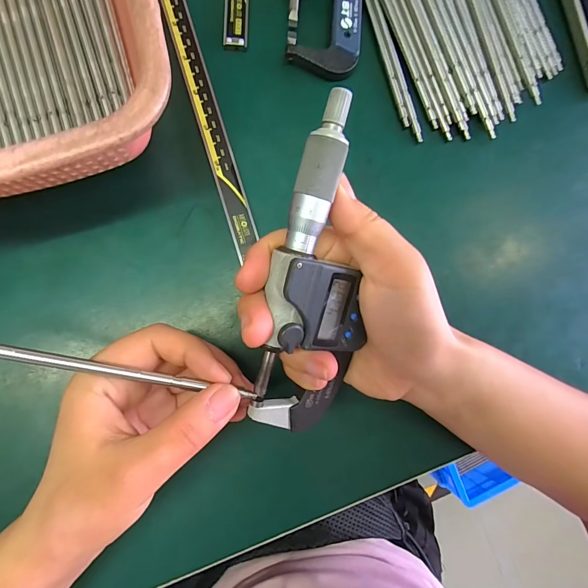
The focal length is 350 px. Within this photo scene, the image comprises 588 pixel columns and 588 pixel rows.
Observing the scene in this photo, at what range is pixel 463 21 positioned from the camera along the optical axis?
256 mm

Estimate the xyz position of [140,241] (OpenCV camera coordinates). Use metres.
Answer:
(-0.100, -0.034, 0.227)

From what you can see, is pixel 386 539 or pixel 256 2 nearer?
pixel 256 2

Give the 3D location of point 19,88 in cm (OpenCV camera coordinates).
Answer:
(-16.6, -12.4, 21.1)

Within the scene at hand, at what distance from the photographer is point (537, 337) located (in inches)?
9.77

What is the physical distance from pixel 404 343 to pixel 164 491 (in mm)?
169

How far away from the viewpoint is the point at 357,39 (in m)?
0.245

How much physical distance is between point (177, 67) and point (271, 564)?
0.393 m

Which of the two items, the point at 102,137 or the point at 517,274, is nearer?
the point at 102,137

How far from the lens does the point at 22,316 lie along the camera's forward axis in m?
0.217

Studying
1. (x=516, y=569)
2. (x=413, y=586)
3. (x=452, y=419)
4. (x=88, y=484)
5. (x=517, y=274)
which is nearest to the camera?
(x=88, y=484)

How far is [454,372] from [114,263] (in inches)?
8.21

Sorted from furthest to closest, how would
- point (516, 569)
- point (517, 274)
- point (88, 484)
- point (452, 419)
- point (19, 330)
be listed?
point (516, 569) > point (517, 274) > point (19, 330) > point (452, 419) > point (88, 484)

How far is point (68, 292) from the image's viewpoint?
221 mm

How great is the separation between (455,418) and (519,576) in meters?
1.109

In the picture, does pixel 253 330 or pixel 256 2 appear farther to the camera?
pixel 256 2

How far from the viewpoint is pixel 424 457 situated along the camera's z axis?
0.753 feet

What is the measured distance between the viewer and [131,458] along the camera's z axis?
0.139 metres

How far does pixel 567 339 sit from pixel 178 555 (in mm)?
296

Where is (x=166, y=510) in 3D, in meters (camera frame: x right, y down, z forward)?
(-0.077, 0.130, 0.210)

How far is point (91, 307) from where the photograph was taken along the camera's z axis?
0.728 feet

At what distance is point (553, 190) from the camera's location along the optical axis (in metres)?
0.264

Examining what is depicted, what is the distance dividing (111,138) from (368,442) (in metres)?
0.231
